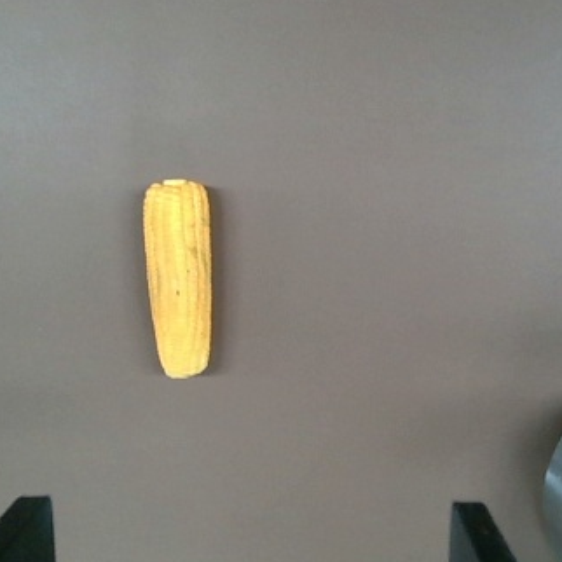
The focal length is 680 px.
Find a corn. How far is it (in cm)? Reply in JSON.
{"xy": [177, 206], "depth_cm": 50.8}
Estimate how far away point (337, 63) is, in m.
0.531
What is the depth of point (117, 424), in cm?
57.4
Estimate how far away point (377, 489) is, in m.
0.581
